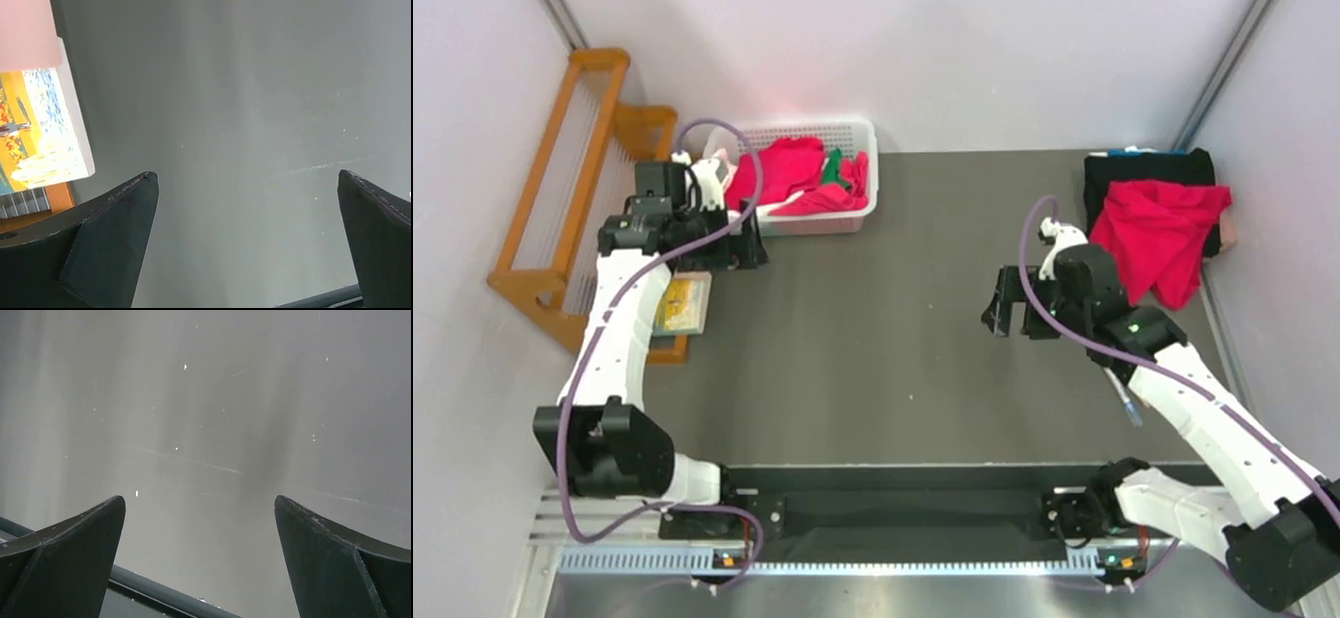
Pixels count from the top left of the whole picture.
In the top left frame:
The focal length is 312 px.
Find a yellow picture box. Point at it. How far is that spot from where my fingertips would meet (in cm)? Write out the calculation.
Where the fingertips would meet: at (246, 178), depth ≈ 14.9 cm
Yellow picture box: at (33, 130), depth ≈ 26.8 cm
Ahead = object depth - fingertip depth = 26.8 - 14.9 = 11.9 cm
Right of the fingertips ≈ -18.4 cm
Down from the fingertips ≈ -2.6 cm
Distance = sqrt(ahead^2 + right^2 + down^2) = sqrt(11.9^2 + (-18.4)^2 + (-2.6)^2) = 22.1 cm
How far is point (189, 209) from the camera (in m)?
0.364
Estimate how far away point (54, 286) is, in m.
0.071
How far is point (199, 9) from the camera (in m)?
0.323
